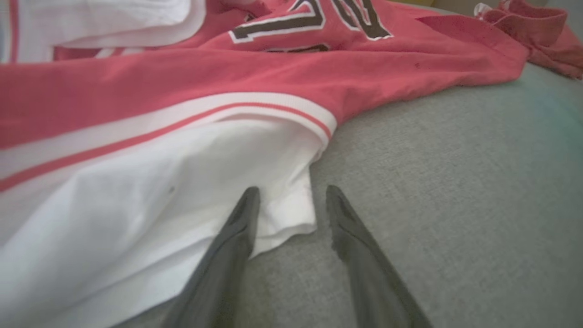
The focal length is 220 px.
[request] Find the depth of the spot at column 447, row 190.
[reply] I'd estimate 12.9 cm.
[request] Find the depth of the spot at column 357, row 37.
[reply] I'd estimate 16.1 cm.
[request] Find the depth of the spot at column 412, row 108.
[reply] I'd estimate 16.3 cm.
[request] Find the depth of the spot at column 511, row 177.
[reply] I'd estimate 14.9 cm.
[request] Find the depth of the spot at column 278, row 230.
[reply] I'd estimate 9.4 cm.
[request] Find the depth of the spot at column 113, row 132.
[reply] I'd estimate 9.8 cm.
